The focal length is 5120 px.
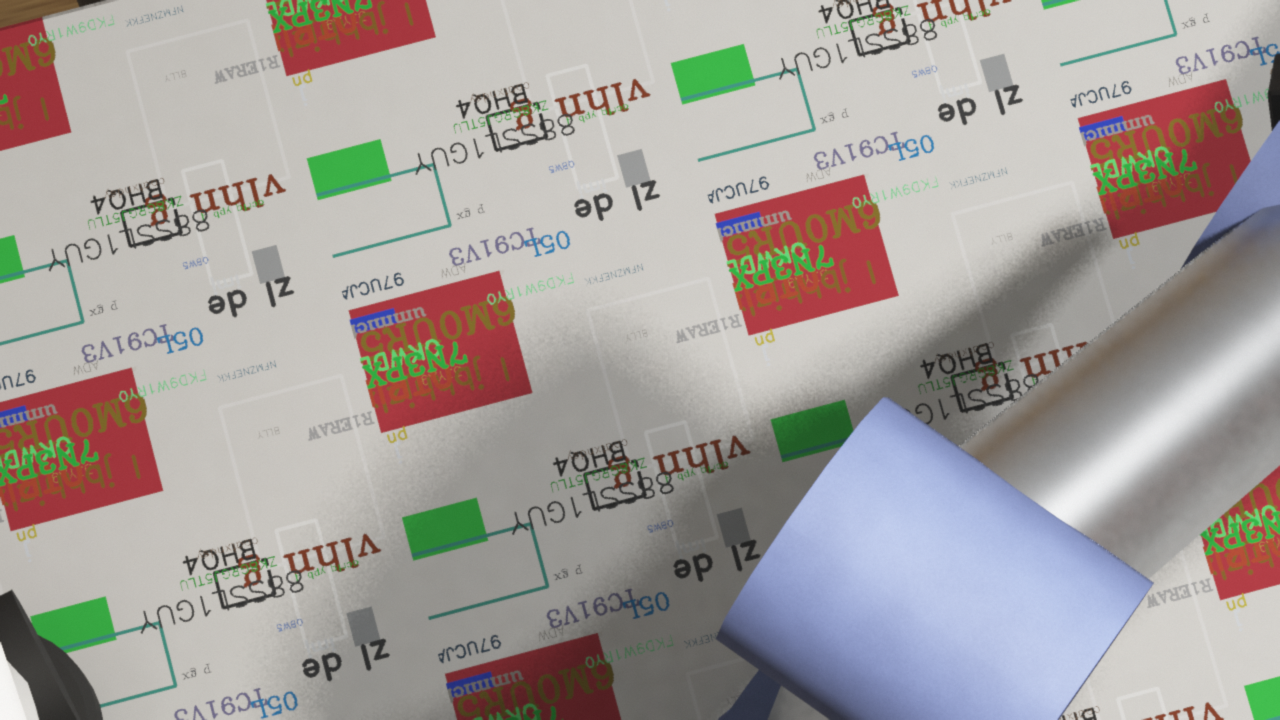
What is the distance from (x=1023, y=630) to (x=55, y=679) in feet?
1.676

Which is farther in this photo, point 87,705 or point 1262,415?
point 87,705

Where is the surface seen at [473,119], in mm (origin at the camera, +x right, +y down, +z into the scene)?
(-71, -102, 2172)

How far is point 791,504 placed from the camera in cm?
214.0

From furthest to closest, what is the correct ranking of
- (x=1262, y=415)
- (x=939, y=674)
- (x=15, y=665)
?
1. (x=15, y=665)
2. (x=1262, y=415)
3. (x=939, y=674)

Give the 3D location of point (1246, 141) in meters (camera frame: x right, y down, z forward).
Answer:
(0.257, -0.093, 2.171)

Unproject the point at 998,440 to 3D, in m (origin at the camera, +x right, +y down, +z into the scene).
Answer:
(0.118, 0.027, 1.686)

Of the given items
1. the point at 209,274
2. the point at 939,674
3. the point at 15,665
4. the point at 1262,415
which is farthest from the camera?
the point at 209,274

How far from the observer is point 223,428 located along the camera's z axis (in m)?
2.146

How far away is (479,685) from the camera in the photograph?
2.125m

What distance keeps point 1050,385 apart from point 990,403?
1.408 ft

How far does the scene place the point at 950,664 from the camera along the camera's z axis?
1616 millimetres

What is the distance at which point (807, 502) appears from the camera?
162.2cm

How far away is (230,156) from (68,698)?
27.2 centimetres

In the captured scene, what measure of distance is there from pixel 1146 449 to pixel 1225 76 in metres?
0.510

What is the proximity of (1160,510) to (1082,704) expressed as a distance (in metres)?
0.437

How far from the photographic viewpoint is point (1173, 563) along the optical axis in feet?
7.006

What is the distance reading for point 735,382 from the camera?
7.055 ft

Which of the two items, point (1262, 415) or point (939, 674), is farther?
point (1262, 415)

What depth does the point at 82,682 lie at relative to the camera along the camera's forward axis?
2092 mm

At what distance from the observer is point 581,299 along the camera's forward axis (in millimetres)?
2157

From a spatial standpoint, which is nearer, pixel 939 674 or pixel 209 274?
pixel 939 674

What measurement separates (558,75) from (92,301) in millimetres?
219
